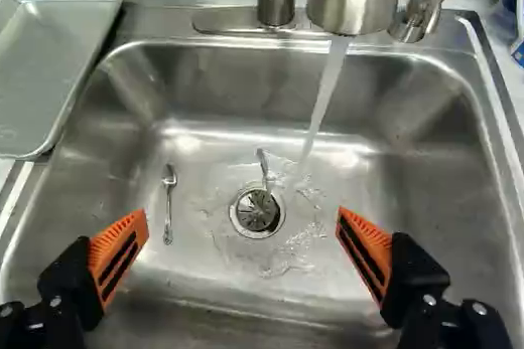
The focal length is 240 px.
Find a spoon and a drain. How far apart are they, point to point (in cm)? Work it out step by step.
Spoon: at (168, 178), depth ≈ 50.0 cm
Drain: at (256, 213), depth ≈ 48.5 cm
Offset across the image ≈ 19.4 cm
Depth offset = 50.0 - 48.5 = 1.5 cm
Distance = √(offset across the image² + depth offset²) = √(19.4² + 1.5²) = 19.5 cm
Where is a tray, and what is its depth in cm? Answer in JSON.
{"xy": [3, 99], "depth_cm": 34.7}
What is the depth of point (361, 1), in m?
0.132
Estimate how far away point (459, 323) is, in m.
0.099
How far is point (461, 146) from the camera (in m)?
0.319
